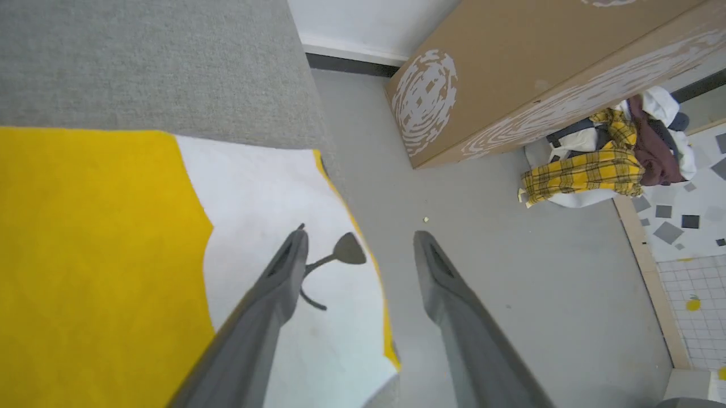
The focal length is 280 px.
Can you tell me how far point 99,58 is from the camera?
0.131m

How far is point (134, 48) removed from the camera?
142mm

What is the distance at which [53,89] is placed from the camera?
11.8 cm

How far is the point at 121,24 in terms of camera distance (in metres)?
0.140

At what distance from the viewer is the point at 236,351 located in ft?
0.209

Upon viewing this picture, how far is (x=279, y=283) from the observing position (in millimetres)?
84

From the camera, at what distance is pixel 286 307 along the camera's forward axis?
83 mm

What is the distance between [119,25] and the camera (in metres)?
0.139

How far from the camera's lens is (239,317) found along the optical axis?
71 mm
